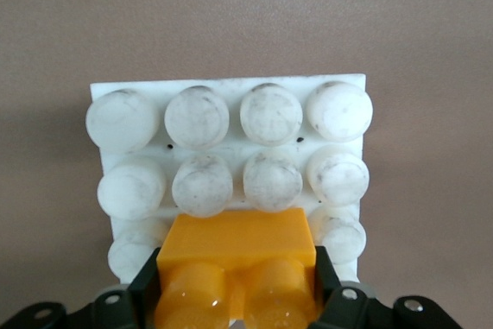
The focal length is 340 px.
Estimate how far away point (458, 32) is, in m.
0.167
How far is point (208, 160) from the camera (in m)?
0.153
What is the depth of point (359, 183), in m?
0.159
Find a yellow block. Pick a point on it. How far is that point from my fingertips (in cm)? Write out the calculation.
Where the fingertips would meet: pixel (241, 260), depth ≈ 16.4 cm
Yellow block: pixel (234, 264), depth ≈ 13.0 cm
Ahead = object depth - fingertip depth = 13.0 - 16.4 = -3.4 cm
Right of the fingertips ≈ -0.1 cm
Down from the fingertips ≈ -1.1 cm
Straight-line distance = √(ahead² + right² + down²) = √((-3.4)² + (-0.1)² + (-1.1)²) = 3.6 cm
